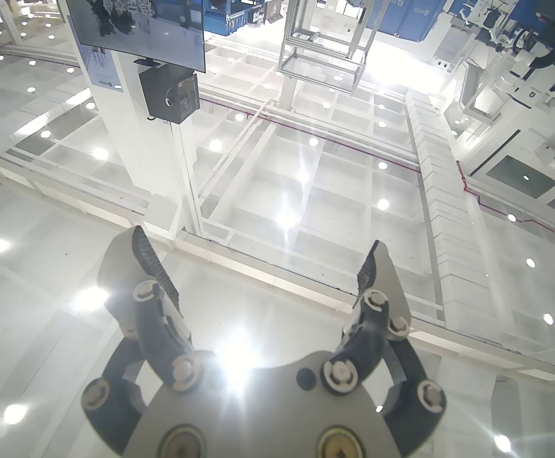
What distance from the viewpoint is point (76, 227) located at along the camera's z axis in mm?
3109

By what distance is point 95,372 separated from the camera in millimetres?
2241

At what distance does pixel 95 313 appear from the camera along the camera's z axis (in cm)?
264.1

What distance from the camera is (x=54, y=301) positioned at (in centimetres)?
253.4

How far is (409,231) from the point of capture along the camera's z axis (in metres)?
3.69

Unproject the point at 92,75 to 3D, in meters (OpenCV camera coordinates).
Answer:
(-1.239, -1.099, 1.348)

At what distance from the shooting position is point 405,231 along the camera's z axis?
3.67 metres

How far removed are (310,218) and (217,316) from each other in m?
2.08

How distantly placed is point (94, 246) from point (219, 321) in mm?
2177

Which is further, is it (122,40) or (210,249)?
(210,249)

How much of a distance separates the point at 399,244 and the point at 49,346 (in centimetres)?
528.0

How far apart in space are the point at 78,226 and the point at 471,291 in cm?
570.9

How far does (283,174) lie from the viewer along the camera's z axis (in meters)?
3.98

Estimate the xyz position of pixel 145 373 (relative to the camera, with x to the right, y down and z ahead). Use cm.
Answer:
(-142.8, 167.2, 233.4)

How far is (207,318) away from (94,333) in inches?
56.27

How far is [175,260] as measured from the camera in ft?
10.43

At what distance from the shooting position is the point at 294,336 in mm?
2821

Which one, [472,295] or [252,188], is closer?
[472,295]

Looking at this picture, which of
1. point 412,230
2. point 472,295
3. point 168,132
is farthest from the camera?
point 412,230

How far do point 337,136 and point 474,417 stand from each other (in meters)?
5.07

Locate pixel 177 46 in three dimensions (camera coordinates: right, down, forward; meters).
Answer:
(-0.494, -1.021, 1.083)

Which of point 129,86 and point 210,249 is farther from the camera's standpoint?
point 210,249

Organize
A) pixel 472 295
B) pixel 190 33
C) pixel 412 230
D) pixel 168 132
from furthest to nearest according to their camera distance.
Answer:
1. pixel 412 230
2. pixel 472 295
3. pixel 168 132
4. pixel 190 33
